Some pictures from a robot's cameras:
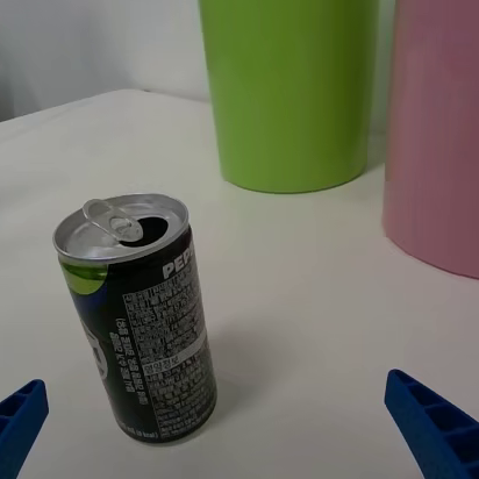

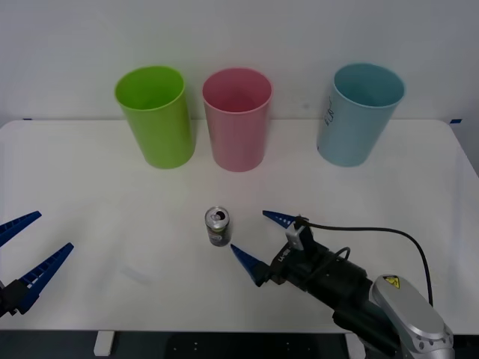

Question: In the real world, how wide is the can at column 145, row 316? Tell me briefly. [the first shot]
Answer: Around 0.048 m across.

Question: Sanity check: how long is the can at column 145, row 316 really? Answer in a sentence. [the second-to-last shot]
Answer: I'd say 0.112 m.

